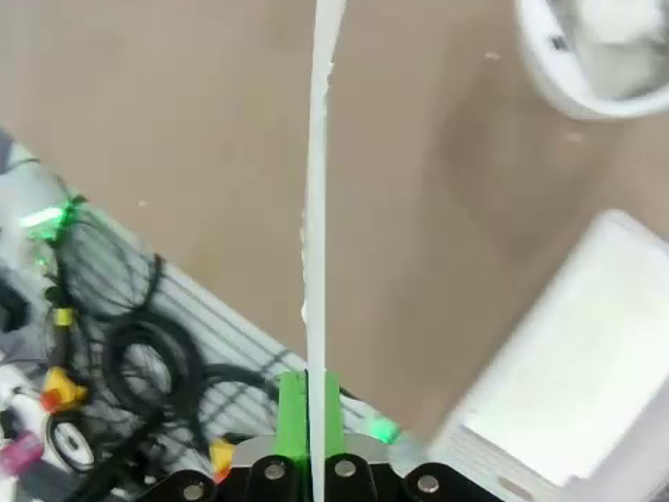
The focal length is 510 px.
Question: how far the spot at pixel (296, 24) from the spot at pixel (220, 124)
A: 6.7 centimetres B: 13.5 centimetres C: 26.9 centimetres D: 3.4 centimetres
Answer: B

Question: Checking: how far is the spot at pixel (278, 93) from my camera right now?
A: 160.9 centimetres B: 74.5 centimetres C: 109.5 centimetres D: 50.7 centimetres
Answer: D

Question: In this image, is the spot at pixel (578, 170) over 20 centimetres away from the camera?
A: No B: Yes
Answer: B

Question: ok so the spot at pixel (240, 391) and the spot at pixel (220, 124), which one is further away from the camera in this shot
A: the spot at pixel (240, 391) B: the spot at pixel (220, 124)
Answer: A

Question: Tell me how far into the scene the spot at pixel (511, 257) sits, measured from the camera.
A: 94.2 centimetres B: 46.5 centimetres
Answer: B

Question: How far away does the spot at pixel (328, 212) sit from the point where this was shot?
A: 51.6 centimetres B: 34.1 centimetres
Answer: A

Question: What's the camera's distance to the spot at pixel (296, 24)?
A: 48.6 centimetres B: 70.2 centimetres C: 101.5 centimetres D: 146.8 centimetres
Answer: A

